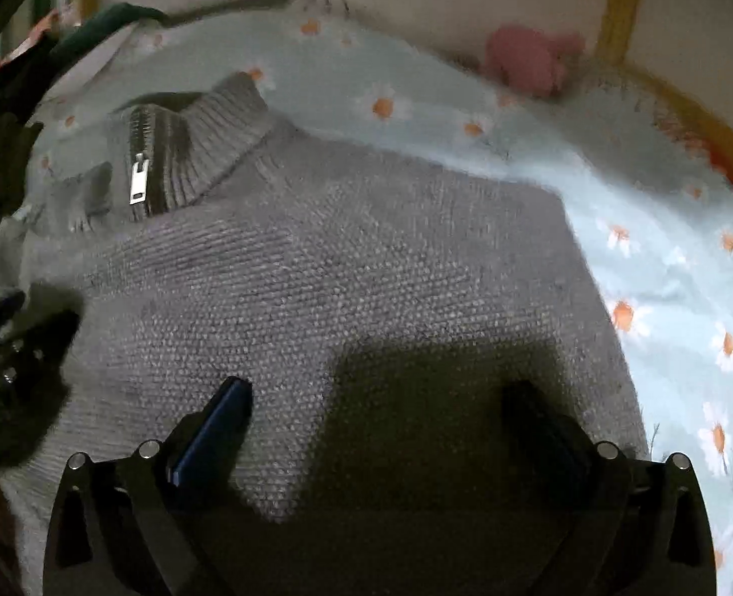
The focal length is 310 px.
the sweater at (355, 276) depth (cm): 12.6
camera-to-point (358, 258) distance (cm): 13.0
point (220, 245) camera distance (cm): 13.0
